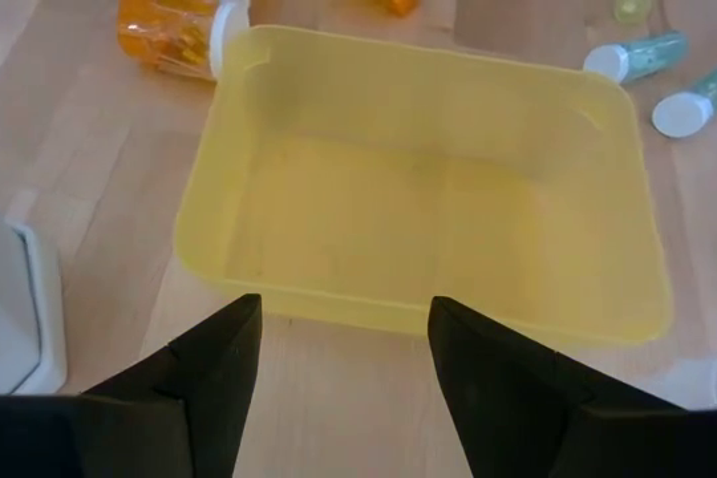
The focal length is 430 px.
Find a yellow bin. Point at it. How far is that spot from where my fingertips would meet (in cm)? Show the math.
Where the fingertips would meet: pixel (347, 318), depth ≈ 11.0 cm
Yellow bin: pixel (424, 199), depth ≈ 24.7 cm
Forward = object depth − fingertip depth = 24.7 − 11.0 = 13.7 cm
Right of the fingertips ≈ 5.6 cm
Down from the fingertips ≈ -4.4 cm
Total distance = √(forward² + right² + down²) = √(13.7² + 5.6² + (-4.4)²) = 15.4 cm
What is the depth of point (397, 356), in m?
0.212
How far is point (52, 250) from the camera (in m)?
0.218
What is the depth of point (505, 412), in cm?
7.1
